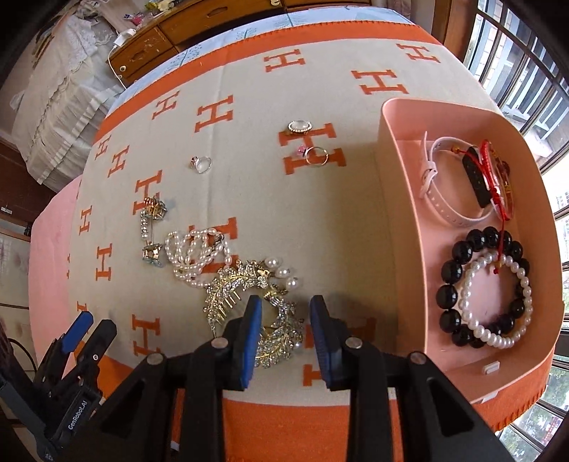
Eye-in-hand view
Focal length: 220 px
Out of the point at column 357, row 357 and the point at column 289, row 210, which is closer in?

the point at column 357, row 357

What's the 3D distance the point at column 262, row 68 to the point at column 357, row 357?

285 mm

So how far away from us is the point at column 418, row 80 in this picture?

144 mm

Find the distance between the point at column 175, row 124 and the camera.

208 mm

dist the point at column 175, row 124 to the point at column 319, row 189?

197 mm

